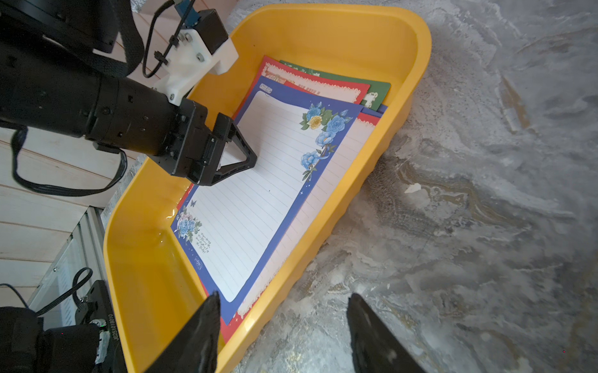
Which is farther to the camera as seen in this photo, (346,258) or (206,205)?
(206,205)

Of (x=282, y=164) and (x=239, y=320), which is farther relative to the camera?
(x=282, y=164)

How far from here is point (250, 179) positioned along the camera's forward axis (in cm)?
26.7

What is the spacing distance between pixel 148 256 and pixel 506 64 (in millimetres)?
422

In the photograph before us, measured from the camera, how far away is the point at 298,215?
0.225 meters

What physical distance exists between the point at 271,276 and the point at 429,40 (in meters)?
0.222

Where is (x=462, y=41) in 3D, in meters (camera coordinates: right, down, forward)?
(0.155, -0.129, 0.214)

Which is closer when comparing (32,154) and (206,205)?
(206,205)

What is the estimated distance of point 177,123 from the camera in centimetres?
18.3

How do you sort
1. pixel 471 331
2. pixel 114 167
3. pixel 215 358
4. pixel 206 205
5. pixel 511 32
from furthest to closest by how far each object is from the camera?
1. pixel 114 167
2. pixel 206 205
3. pixel 511 32
4. pixel 471 331
5. pixel 215 358

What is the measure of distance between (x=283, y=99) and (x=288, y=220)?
15.3cm

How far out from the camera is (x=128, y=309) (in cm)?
20.6

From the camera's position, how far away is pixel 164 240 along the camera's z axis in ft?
0.976

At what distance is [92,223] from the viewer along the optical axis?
43.3 centimetres

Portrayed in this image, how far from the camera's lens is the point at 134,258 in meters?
0.257

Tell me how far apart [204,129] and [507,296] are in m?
0.253

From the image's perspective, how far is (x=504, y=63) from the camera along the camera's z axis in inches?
7.56

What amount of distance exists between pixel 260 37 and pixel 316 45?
0.286ft

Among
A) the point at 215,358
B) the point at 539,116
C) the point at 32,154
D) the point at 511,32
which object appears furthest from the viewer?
the point at 32,154

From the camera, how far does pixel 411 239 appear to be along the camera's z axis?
17.9 centimetres

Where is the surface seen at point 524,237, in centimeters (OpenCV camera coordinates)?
(14.8, 3.2, 15.2)

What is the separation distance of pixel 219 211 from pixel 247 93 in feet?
0.553

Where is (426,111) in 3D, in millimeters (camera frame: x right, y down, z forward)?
(117, -65, 207)
